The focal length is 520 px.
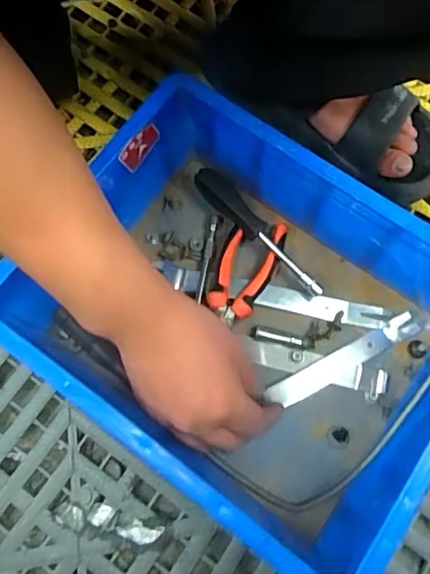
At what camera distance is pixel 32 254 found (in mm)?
314

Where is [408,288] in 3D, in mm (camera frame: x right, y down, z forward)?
(183, 2, 479)

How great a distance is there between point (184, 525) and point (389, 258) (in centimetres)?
29.5

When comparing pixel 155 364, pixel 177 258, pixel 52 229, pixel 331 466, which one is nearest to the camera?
pixel 52 229

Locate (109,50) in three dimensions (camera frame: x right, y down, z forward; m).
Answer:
(-0.125, -0.281, 0.600)

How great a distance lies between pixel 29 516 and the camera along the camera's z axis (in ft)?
1.566

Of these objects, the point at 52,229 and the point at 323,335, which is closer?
the point at 52,229

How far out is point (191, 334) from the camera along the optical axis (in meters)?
0.360

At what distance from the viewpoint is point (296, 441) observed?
18.68 inches

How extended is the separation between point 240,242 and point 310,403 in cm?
16.7

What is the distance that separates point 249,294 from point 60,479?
236 millimetres

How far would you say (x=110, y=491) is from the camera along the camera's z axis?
1.577 feet

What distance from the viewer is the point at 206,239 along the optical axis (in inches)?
20.27

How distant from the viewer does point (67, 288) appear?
13.03 inches

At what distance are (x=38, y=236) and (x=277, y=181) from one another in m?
0.234

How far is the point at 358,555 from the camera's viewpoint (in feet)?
1.151

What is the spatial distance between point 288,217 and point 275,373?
153 mm

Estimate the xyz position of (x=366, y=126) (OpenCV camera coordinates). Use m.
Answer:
(0.148, -0.156, 0.486)

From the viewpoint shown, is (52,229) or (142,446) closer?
(52,229)

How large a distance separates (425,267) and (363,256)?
0.217 ft

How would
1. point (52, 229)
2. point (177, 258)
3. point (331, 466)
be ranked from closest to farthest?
point (52, 229)
point (331, 466)
point (177, 258)

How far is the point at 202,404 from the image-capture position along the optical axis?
363mm

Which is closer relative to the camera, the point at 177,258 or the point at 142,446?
the point at 142,446
